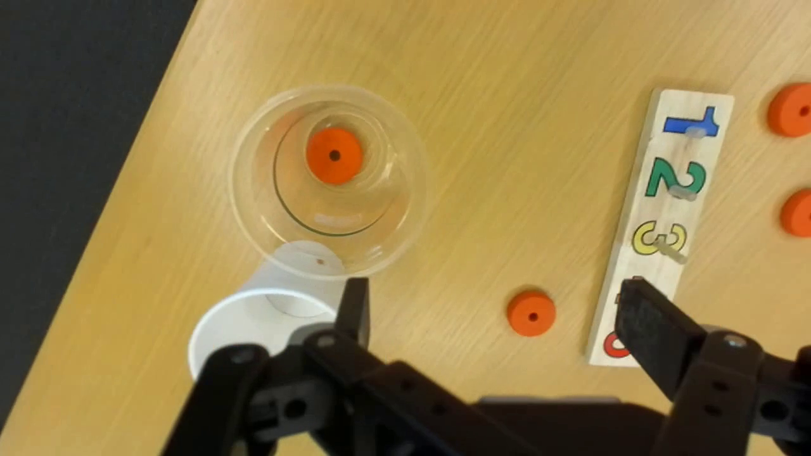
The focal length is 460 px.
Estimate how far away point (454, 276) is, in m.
0.356
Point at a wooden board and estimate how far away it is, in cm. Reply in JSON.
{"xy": [688, 114], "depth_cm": 31.5}
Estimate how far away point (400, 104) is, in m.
0.312
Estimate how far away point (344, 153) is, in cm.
30.8
